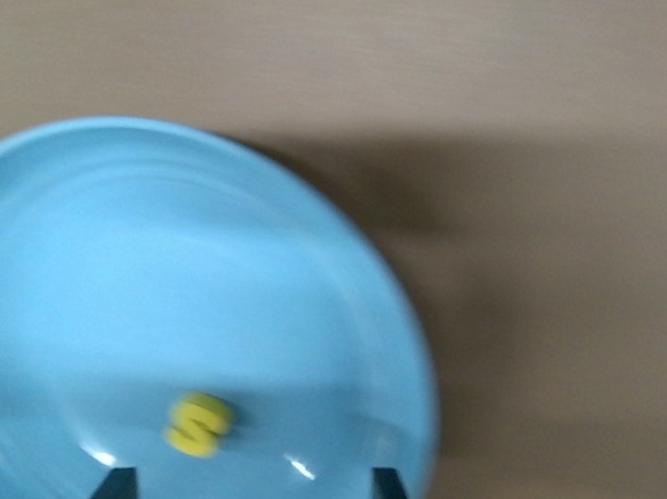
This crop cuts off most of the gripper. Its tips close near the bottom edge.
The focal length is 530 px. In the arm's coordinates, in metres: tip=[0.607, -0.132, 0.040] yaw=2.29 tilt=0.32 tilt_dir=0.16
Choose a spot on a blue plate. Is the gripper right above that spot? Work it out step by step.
Blue plate: pixel (102, 269)
Spot straight below the gripper: (278, 417)
Gap right in the picture ≈ -0.065 m
Gap up in the picture ≈ 0.057 m
Picture right, in the arm's axes = (cos(yaw), sin(yaw)) = (cos(2.29), sin(2.29)) = (-0.659, 0.752)
Picture up, in the arm's axes = (-sin(yaw), cos(yaw)) = (-0.752, -0.659)
Move = gap right · picture right + gap up · picture up = -0.065 · (-0.659, 0.752) + 0.057 · (-0.752, -0.659) = (0.000, -0.086) m
New position = tip + move = (0.607, -0.132) + (0.000, -0.086) = (0.607, -0.218) m
Distance to move = √(0.000² + (-0.086)²) = 0.086 m
Lined up (within 0.02 m)? 0.086 ≥ 0.02, so no
